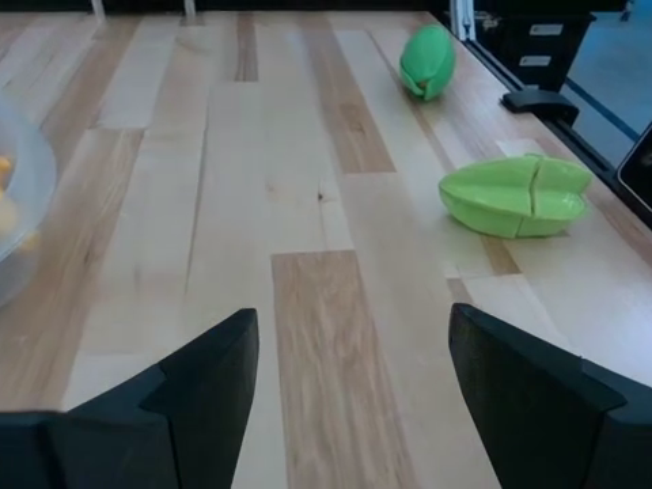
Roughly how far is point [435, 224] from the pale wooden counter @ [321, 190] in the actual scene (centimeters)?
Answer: 7.6
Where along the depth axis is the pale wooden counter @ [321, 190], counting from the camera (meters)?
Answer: 0.289
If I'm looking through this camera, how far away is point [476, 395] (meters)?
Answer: 0.093
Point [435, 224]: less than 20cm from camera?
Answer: no
